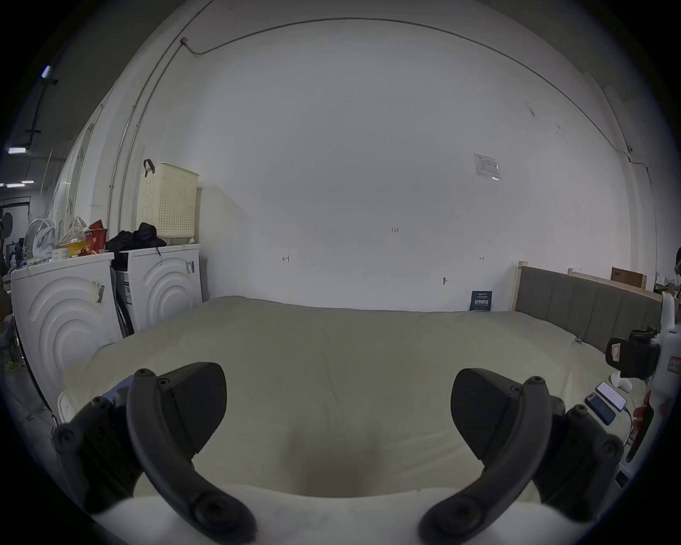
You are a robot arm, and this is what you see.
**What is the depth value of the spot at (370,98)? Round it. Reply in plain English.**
The spot at (370,98) sits about 100 cm away.

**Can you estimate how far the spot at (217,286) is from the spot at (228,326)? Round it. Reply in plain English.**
Roughly 65 cm.

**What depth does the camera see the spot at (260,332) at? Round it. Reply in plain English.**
It's roughly 73 cm from the lens.

